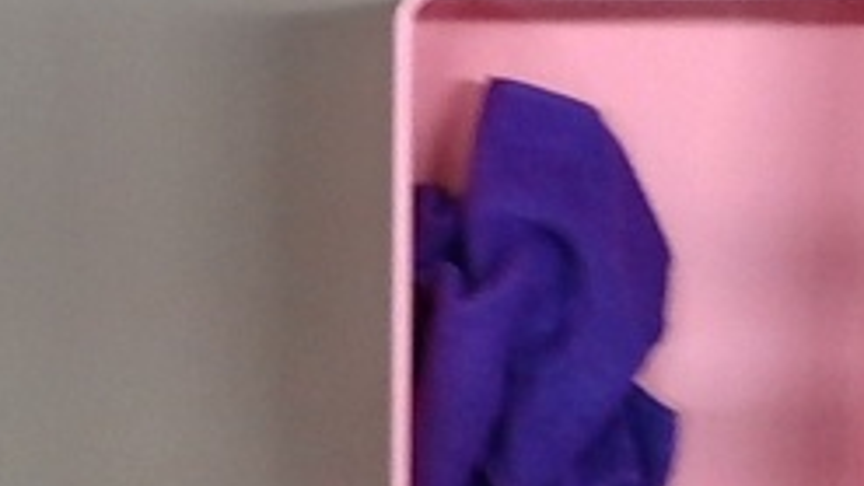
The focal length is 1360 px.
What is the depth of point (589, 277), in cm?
58.3
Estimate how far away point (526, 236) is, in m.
0.577
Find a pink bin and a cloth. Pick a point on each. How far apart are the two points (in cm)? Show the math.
Pink bin: at (820, 131), depth: about 61.7 cm
Cloth: at (540, 270), depth: about 58.0 cm
Offset in the image plane: about 14.9 cm
Depth offset = 61.7 - 58.0 = 3.7 cm
Total distance = sqrt(offset in the image plane^2 + depth offset^2) = sqrt(14.9^2 + 3.7^2) = 15.4 cm
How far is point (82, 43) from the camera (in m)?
0.602
